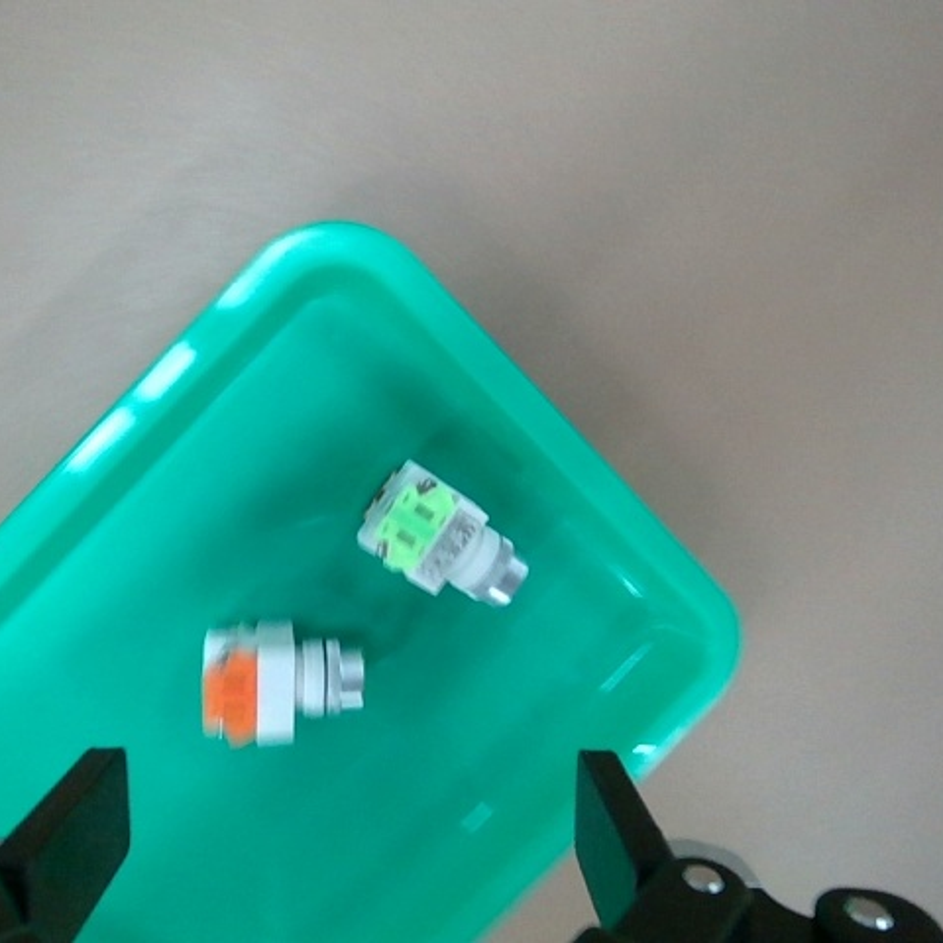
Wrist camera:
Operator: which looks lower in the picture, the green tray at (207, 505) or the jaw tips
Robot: the jaw tips
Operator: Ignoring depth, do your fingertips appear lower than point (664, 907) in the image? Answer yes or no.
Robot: no
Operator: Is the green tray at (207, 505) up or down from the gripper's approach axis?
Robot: up
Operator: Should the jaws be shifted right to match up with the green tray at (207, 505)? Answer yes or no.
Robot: no
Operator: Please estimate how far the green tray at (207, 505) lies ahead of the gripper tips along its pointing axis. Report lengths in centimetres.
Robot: 14.4
